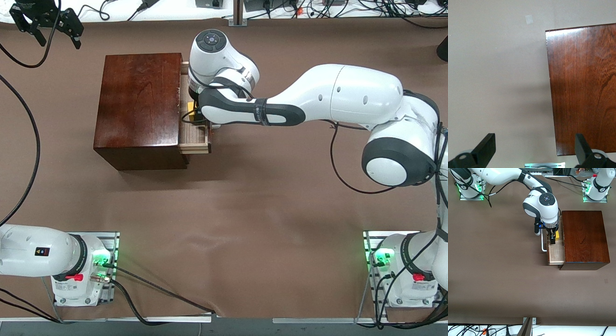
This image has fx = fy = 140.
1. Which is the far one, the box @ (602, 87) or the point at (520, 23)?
the point at (520, 23)
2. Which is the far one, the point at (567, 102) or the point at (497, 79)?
the point at (497, 79)
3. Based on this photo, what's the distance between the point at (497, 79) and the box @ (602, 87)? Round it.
40 centimetres
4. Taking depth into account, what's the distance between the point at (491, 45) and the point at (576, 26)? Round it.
33 centimetres
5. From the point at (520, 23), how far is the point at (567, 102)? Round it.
34 centimetres
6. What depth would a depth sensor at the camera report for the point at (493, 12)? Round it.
51 centimetres
